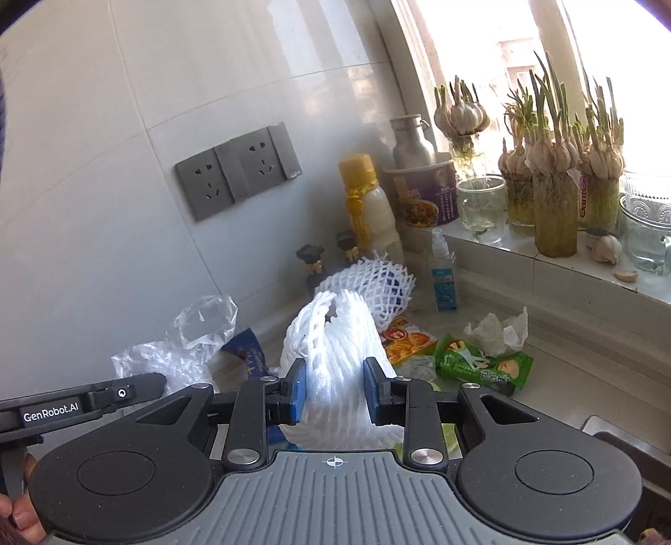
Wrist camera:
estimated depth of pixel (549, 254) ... 30.3 centimeters
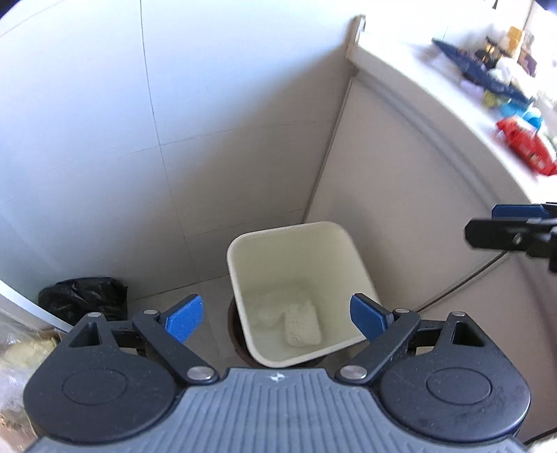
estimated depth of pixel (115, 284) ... 60.2 centimeters
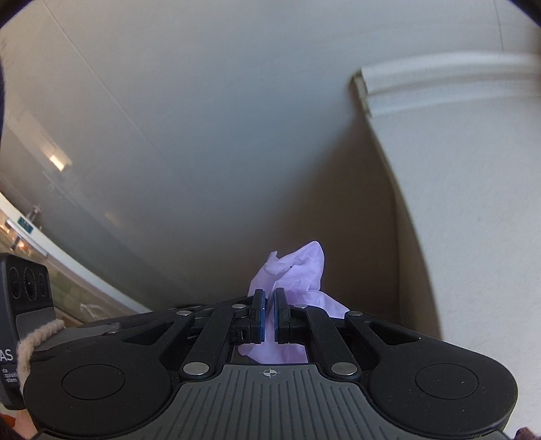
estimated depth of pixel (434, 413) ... 3.5 centimeters
